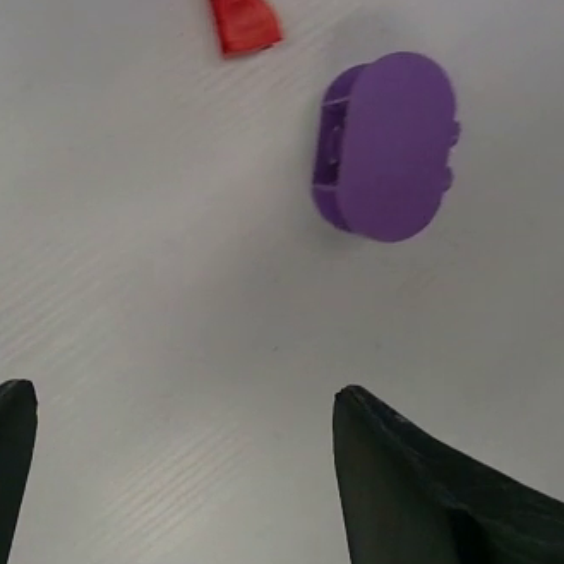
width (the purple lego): 4.5 cm
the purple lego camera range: 22.6 cm
